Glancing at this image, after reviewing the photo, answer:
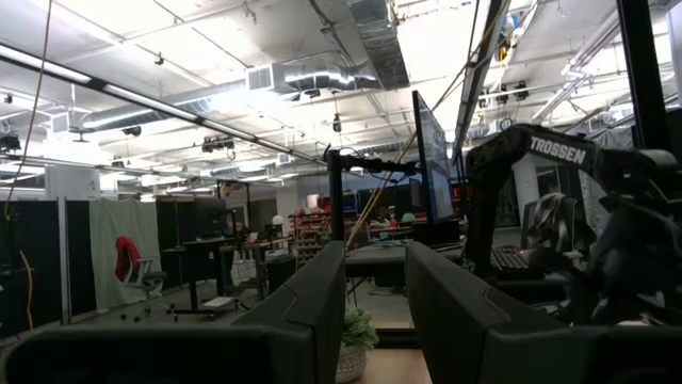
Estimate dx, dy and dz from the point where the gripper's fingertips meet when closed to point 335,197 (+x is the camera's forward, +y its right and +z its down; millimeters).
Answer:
(1158, -42, -11)

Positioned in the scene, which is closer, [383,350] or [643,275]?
[643,275]

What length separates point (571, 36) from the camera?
3590mm

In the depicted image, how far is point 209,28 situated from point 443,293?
11.602 feet

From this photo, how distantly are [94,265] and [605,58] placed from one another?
6.031 meters

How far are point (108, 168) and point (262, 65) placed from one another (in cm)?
272.6

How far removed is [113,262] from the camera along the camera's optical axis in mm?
3775

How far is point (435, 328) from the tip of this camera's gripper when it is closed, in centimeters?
3.4

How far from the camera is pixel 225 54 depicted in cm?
343.7

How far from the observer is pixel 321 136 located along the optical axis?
5491mm

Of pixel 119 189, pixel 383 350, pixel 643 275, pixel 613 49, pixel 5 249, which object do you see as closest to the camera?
pixel 643 275

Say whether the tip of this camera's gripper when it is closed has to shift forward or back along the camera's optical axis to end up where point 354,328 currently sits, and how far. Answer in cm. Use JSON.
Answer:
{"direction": "forward", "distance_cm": 52.6}

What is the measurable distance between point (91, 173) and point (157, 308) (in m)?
2.107

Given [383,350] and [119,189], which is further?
[119,189]

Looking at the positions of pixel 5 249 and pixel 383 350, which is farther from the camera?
pixel 5 249

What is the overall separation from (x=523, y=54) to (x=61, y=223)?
17.152ft

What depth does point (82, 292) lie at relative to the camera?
138.39 inches

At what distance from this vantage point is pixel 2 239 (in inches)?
114.43

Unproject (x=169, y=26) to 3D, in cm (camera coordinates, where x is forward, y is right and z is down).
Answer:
(292.5, -148.9, -145.0)

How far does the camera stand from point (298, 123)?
5151mm

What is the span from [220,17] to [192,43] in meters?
0.457

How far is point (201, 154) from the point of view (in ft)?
17.350

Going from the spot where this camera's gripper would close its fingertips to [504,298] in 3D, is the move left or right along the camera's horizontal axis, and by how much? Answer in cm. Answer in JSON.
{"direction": "right", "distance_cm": 2.1}

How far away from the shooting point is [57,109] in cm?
382.2

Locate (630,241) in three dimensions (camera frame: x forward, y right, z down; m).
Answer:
(0.429, 0.361, 0.058)

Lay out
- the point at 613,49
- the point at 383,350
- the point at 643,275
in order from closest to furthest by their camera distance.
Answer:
the point at 643,275
the point at 383,350
the point at 613,49

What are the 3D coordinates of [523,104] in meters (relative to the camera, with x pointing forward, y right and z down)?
(4.821, 2.530, -1.288)
